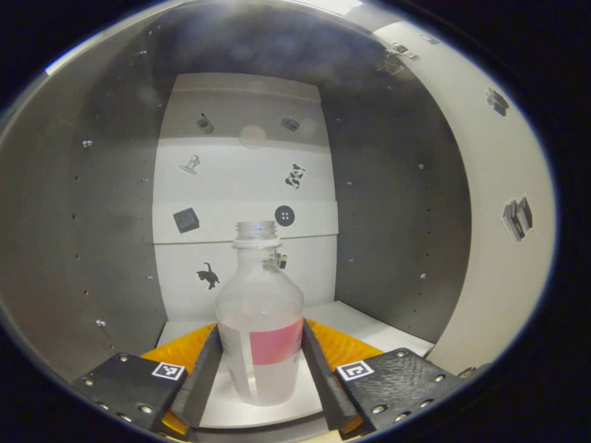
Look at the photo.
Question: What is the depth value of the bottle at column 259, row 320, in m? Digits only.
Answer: 0.095

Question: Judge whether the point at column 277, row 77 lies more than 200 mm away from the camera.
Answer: Yep

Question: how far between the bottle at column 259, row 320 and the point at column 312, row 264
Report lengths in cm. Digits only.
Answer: 31.9

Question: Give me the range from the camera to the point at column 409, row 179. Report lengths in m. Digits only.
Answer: 0.250

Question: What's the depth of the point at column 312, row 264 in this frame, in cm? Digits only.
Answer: 40.6

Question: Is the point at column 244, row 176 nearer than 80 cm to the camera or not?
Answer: Yep

